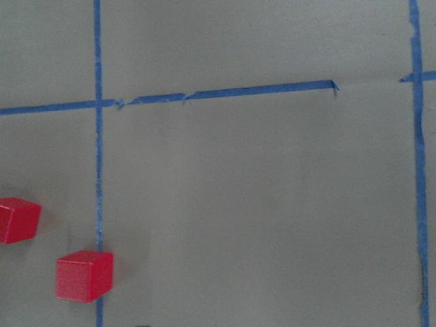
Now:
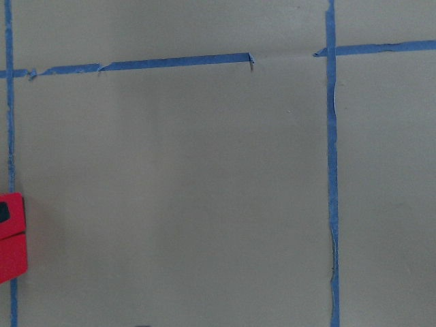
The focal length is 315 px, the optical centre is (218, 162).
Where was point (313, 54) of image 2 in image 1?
[399, 80]
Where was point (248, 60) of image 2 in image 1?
[332, 86]
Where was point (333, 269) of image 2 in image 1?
[423, 294]
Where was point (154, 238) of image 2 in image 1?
[239, 259]
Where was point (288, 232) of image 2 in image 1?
[375, 256]
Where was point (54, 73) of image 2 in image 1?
[141, 102]
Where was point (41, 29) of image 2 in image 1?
[128, 61]
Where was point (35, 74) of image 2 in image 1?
[123, 103]
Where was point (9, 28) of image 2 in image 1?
[98, 61]
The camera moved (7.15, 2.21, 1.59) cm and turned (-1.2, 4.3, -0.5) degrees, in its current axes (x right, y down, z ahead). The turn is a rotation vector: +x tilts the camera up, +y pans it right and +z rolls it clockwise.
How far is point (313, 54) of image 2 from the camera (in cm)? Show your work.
In image 1: (399, 80)
Lens distortion: small
Without the rotation = (399, 80) rotated by (1.2, -4.3, 0.5) degrees = (370, 78)
Parallax in x = 370 - 313 = 57 px
Pixels from centre = 370 - 218 = 152 px
Depth = (focal length * move right - pixels from centre * move ahead) / parallax = (315 * 7.15 - 152 * 1.59) / 57 = (2252.25 - 241.68) / 57 = 2010.57 / 57 = 35.3 cm
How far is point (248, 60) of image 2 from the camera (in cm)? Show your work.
In image 1: (332, 86)
Lens distortion: small
Without the rotation = (332, 86) rotated by (1.2, -4.3, 0.5) degrees = (307, 82)
Parallax in x = 307 - 248 = 59 px
Pixels from centre = 307 - 218 = 89 px
Depth = (focal length * move right - pixels from centre * move ahead) / parallax = (315 * 7.15 - 89 * 1.59) / 59 = (2252.25 - 141.51) / 59 = 2110.74 / 59 = 35.8 cm
